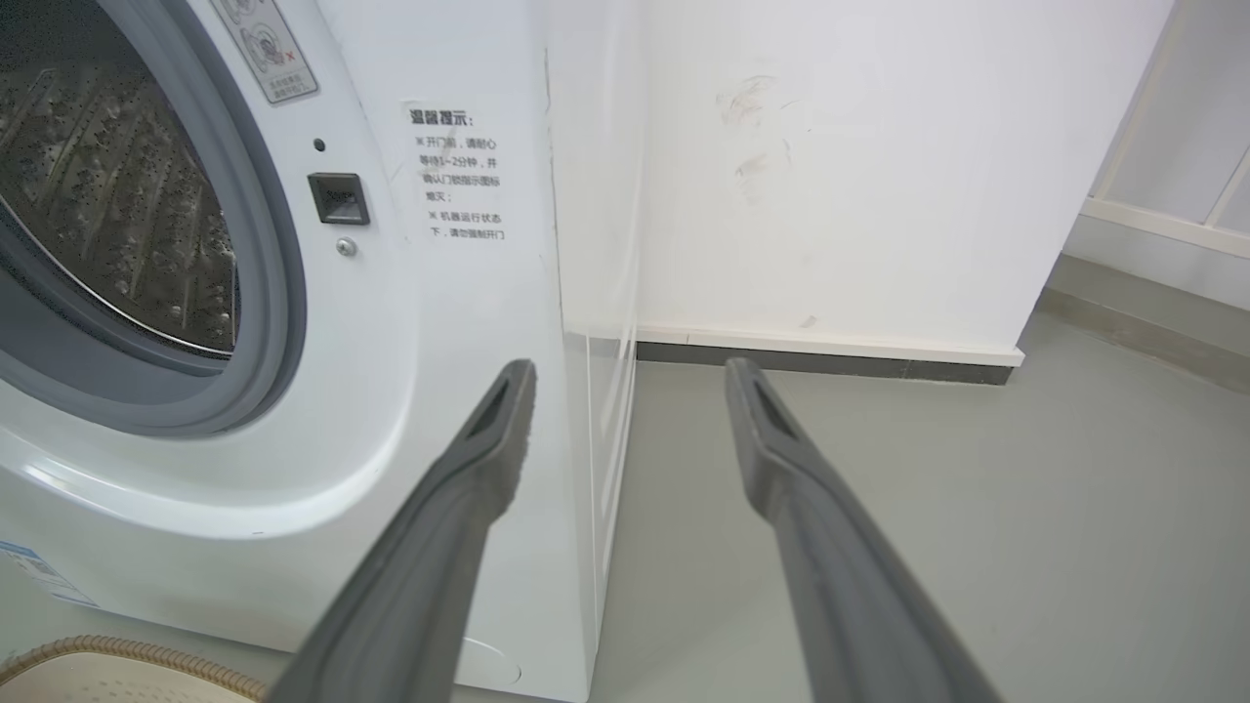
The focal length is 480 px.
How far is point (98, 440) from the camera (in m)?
0.337
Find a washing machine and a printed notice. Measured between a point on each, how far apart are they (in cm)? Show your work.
Washing machine: pixel (323, 179), depth ≈ 20.5 cm
Printed notice: pixel (453, 147), depth ≈ 17.3 cm
Gap across the image ≈ 6.8 cm
Depth gap = 20.5 - 17.3 = 3.2 cm
Straight-line distance = sqrt(gap across the image^2 + depth gap^2) = sqrt(6.8^2 + 3.2^2) = 7.5 cm
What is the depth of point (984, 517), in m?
0.640
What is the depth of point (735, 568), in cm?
58.1
